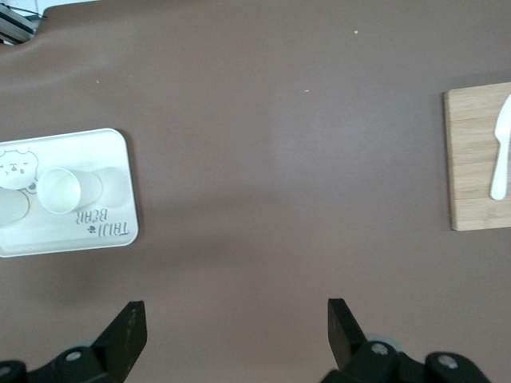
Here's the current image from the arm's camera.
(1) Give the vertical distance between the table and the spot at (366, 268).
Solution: 0 mm
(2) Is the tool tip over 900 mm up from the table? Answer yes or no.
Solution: no
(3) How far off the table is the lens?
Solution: 555 mm
